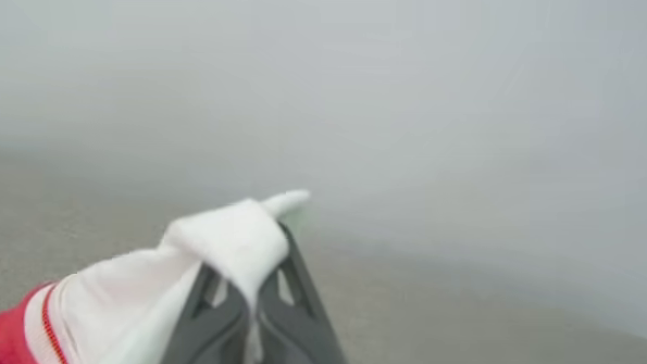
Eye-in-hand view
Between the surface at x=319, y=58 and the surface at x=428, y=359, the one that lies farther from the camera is the surface at x=319, y=58.
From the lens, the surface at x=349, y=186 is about 66.7 centimeters away.
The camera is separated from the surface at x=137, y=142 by 72.4 centimeters.
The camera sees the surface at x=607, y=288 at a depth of 64.5 centimeters.
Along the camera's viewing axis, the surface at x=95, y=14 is 62.8 centimeters out.
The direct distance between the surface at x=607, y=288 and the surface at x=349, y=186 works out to 31.5 centimeters.
